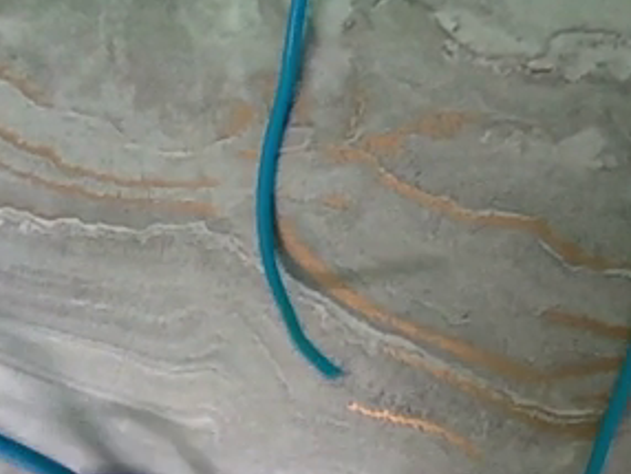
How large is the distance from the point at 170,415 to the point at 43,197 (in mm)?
35

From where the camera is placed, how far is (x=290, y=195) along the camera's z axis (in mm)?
113

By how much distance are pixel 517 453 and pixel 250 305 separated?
40mm

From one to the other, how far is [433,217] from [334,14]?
2.8cm

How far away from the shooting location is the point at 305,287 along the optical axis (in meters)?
0.114

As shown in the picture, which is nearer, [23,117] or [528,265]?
[528,265]

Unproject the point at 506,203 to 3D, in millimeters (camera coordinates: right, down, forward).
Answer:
(23, -4, 104)

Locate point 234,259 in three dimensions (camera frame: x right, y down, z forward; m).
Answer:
(-0.010, 0.003, 0.117)

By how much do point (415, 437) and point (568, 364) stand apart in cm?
2.2

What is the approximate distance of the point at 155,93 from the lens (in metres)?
0.119

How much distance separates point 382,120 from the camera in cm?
10.8

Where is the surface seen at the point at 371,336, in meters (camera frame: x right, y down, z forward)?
(0.007, 0.013, 0.112)

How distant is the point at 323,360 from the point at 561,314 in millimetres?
32

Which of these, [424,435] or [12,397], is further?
[12,397]

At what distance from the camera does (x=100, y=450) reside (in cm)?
12.8

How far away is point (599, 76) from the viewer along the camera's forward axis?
0.322ft

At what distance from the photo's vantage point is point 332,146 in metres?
0.111

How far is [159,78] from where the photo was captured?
0.118 meters

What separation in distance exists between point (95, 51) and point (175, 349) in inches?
1.61

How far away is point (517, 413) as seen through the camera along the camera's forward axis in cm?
10.6

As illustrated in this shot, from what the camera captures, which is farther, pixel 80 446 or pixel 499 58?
pixel 80 446
